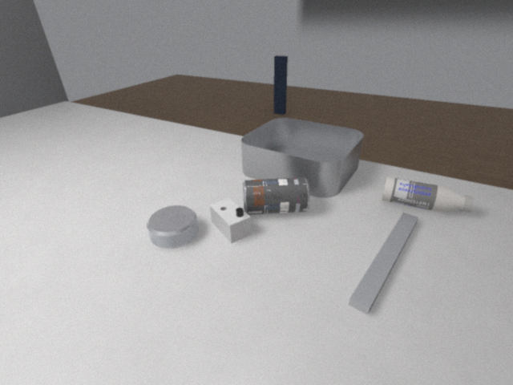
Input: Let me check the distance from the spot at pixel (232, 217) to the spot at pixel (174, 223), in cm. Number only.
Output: 9.9
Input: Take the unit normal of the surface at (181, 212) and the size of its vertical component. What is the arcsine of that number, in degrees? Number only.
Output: 90
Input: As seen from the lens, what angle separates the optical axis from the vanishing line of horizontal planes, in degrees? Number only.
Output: 32
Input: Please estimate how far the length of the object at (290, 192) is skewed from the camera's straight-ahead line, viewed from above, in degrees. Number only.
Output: 87
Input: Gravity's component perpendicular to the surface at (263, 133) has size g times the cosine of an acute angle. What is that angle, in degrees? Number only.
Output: 90
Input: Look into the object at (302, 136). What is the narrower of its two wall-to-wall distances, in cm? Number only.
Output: 20.7
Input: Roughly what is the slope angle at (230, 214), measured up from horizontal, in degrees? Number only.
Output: 1
